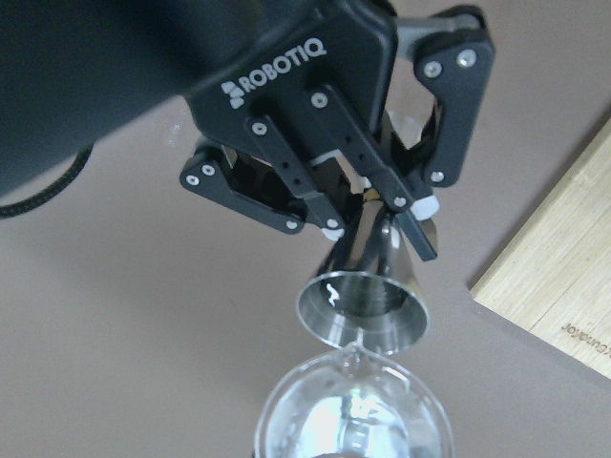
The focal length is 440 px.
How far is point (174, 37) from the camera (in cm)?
10.4
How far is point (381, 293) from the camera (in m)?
0.18
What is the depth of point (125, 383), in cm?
56.4
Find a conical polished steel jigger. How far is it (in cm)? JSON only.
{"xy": [361, 298], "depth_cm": 18.8}
